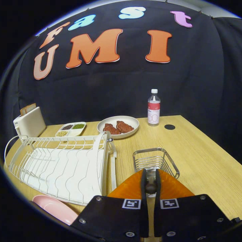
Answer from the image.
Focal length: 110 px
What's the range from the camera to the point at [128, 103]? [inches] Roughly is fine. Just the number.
25
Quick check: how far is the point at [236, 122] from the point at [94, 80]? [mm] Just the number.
953
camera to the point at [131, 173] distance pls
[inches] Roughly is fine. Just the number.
10
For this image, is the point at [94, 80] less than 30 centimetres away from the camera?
no
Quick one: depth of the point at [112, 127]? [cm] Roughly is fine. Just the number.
50
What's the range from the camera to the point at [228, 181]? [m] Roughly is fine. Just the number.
0.12
